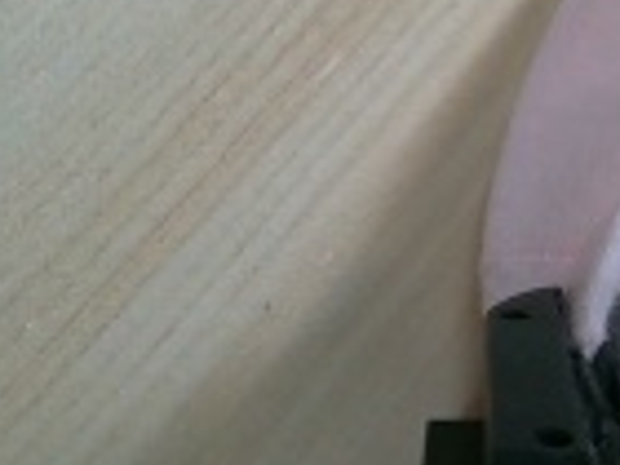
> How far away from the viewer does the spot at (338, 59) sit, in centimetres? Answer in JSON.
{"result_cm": 12.6}
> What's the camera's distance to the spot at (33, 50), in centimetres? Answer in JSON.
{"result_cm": 11.8}
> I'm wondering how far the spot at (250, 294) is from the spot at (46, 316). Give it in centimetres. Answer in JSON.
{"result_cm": 2.2}
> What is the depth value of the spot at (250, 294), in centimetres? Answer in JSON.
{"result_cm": 11.8}
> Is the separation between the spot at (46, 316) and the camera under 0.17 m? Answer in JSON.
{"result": true}
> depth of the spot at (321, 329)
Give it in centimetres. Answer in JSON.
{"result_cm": 11.9}
